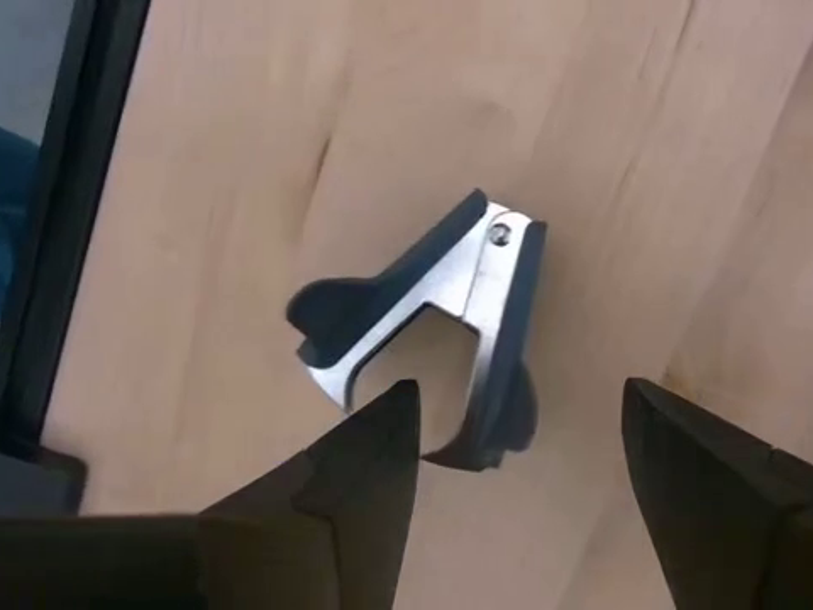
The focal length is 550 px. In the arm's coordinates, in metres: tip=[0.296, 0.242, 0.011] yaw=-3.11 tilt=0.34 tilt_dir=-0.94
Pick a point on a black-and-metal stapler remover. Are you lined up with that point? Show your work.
Black-and-metal stapler remover: pixel (492, 292)
Spot straight below the gripper: (531, 399)
Error right in the image ~ -0.007 m
Error up in the image ~ 0.022 m
Image right, in the arm's axes = (cos(yaw), sin(yaw)) = (cos(-3.11), sin(-3.11)) = (-1.000, -0.032)
Image up, in the arm's axes = (-sin(yaw), cos(yaw)) = (0.032, -1.000)
Move = error right * image right + error up * image up = -0.007 * (-1.000, -0.032) + 0.022 * (0.032, -1.000) = (0.008, -0.022) m
Target = tip + move = (0.296, 0.242) + (0.008, -0.022) = (0.304, 0.220) m
Distance to move = sqrt(0.008**2 + (-0.022)**2) = 0.023 m
Lined up (within 0.02 m)? 0.023 >= 0.02, so no
